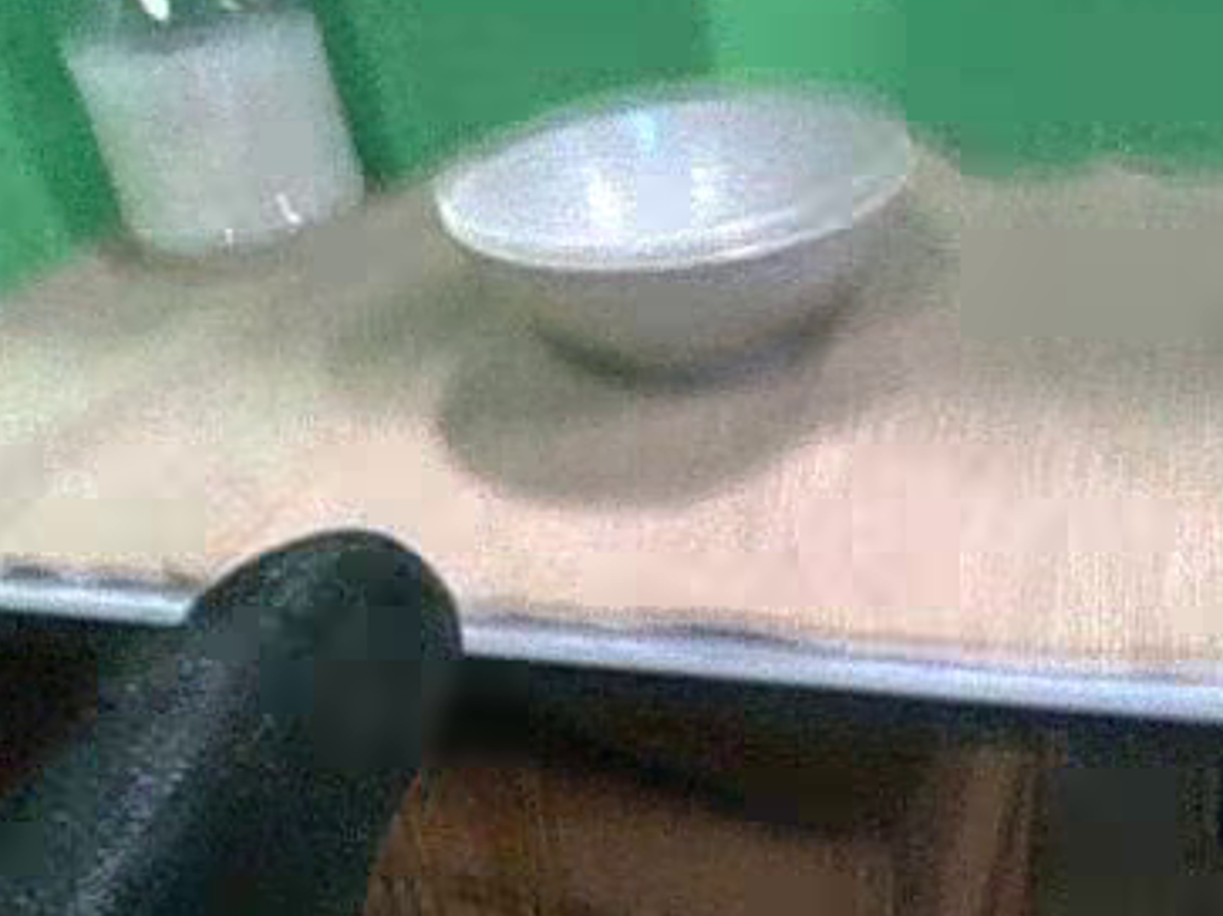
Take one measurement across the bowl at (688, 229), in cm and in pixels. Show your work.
Real size: about 13.4 cm
Opposite edges: (494, 274), (908, 180)
Size in the image = sqrt((908 - 494)^2 + (274 - 180)^2) = 425 px
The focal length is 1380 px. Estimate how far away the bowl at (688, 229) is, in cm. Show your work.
Depth = focal length * real size / size in the image = 1380 * 13.4 / 425 = 43.5 cm
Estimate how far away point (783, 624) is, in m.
0.35
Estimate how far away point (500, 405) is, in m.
0.46
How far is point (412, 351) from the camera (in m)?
0.51
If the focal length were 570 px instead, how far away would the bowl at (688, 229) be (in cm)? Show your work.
Depth = focal length * real size / size in the image = 570 * 13.4 / 425 = 18.0 cm
